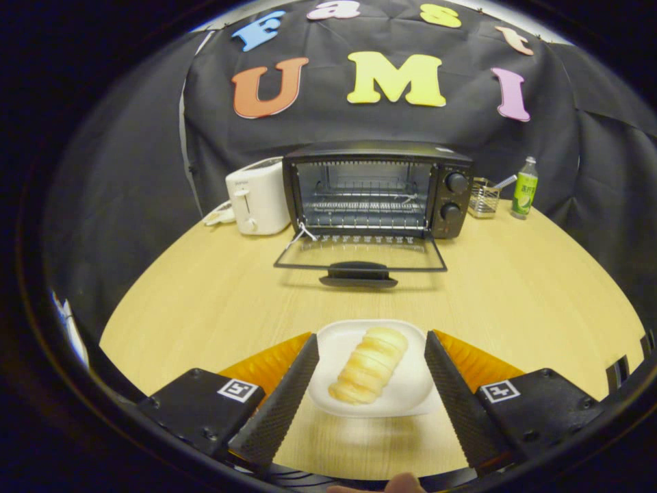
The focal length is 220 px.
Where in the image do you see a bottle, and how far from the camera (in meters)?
[525, 188], 0.397 meters

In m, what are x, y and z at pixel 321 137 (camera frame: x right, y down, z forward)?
(-0.043, -0.436, 0.687)

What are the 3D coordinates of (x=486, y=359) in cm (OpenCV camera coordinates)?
(8.0, 7.1, 7.9)

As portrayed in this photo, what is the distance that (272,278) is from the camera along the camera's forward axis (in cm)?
36.3

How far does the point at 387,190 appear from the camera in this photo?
529 mm

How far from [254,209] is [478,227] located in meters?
0.506

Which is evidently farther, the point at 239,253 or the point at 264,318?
the point at 239,253

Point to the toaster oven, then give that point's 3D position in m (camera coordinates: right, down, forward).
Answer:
[376, 188], at (0.120, -0.173, 0.545)

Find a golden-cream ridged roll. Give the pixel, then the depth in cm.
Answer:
(368, 363), 16.5 cm

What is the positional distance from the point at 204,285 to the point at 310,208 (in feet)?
0.921

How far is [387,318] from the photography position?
257mm

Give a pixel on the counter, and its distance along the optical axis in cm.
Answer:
[205, 294], 33.8 cm

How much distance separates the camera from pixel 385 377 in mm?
160

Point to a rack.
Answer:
(483,198)

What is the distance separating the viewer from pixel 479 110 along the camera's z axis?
50.4 cm

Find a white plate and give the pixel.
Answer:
(404, 397)

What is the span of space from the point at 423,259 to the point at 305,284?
0.667 feet

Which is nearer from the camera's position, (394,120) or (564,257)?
(564,257)

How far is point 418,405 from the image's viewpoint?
143 millimetres

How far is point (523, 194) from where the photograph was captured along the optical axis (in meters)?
0.411

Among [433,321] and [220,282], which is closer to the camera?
[433,321]

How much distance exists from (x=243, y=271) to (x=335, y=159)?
277mm

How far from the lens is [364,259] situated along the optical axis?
38.1 cm
